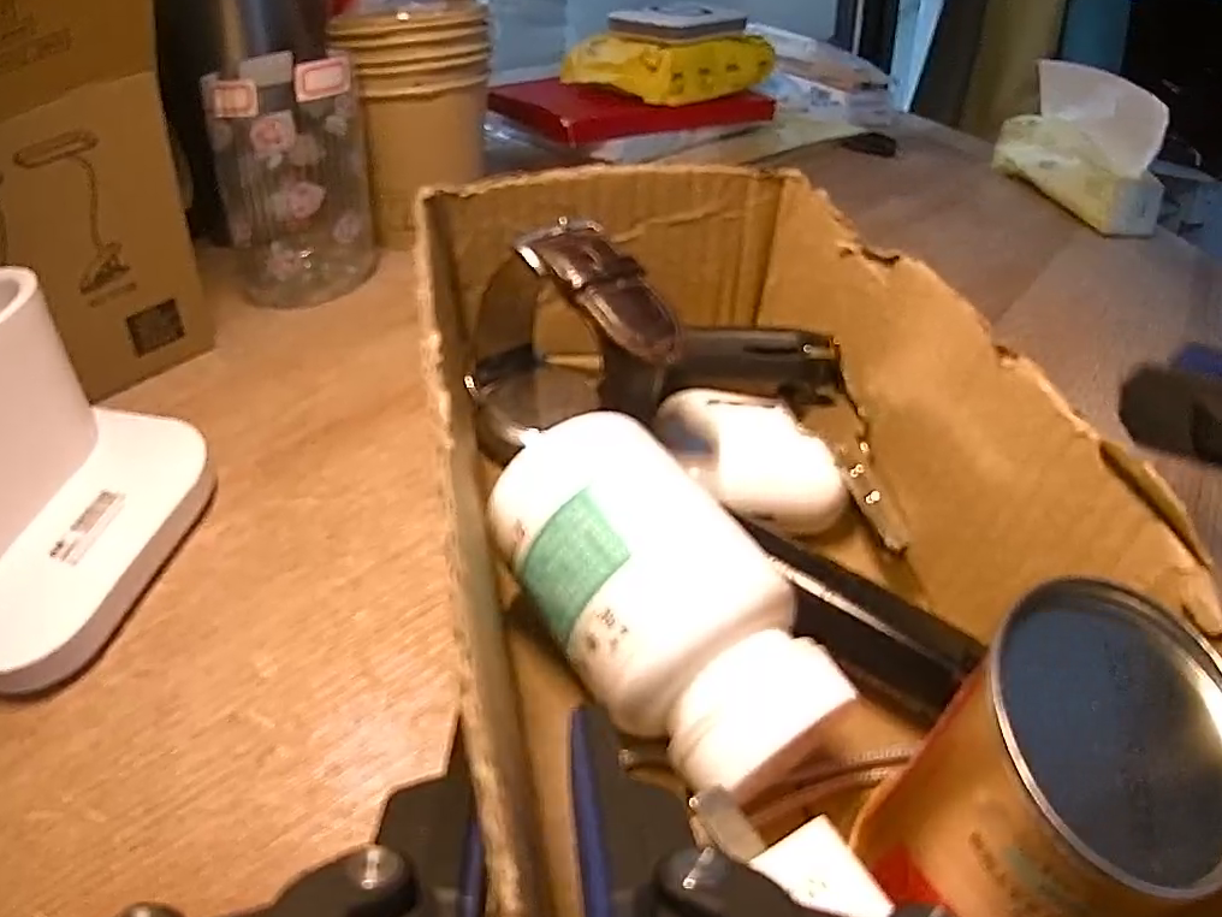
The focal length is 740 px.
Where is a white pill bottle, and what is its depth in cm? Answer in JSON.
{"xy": [662, 604], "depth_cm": 12.2}
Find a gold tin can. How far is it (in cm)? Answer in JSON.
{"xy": [1089, 788], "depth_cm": 7.0}
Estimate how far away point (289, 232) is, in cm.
26.5
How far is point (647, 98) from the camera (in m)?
0.380
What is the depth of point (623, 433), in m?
0.144
